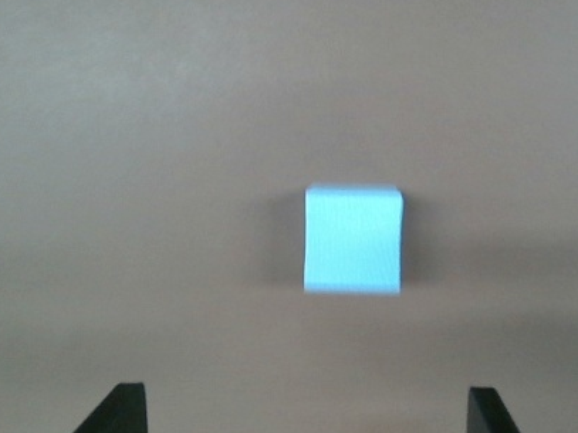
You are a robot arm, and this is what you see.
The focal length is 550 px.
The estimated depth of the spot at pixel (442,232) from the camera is 390 millimeters.
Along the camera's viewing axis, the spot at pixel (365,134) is 387 millimeters out.
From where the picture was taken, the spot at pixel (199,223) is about 411 millimeters away.
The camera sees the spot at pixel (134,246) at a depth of 420 millimeters.
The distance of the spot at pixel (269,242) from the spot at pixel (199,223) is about 53 millimeters.
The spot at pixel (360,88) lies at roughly 383 millimeters from the camera.
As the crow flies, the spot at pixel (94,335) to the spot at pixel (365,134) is 254 millimeters.
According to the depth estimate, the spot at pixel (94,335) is 434 millimeters from the camera.
